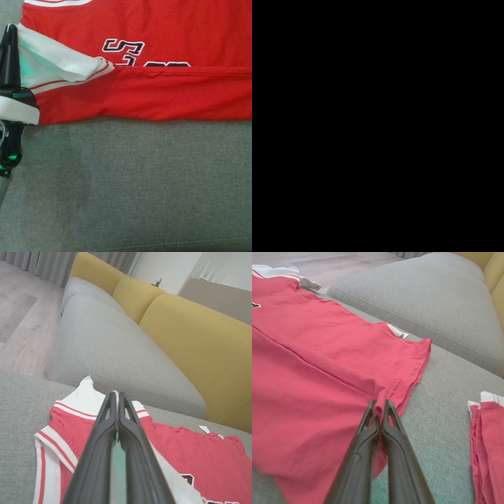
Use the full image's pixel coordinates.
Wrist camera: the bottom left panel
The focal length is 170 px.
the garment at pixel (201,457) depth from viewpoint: 28cm
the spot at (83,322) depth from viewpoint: 74cm
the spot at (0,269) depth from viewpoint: 212cm
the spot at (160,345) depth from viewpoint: 116cm
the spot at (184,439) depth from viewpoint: 30cm
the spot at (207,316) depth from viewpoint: 93cm
